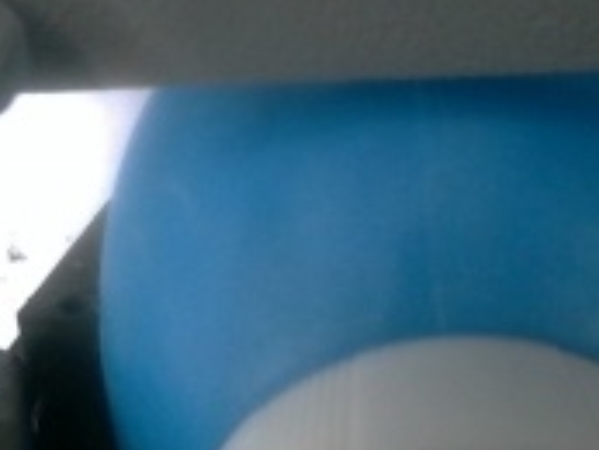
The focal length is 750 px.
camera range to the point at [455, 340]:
0.068 metres.
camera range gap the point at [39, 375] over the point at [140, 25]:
0.027 metres.
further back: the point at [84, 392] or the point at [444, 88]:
The point at [84, 392].
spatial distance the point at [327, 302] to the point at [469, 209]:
0.016 metres.
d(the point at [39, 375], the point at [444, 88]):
0.059 metres.
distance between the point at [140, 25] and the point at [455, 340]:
0.039 metres.
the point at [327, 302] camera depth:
0.071 metres.
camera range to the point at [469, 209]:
0.070 metres.
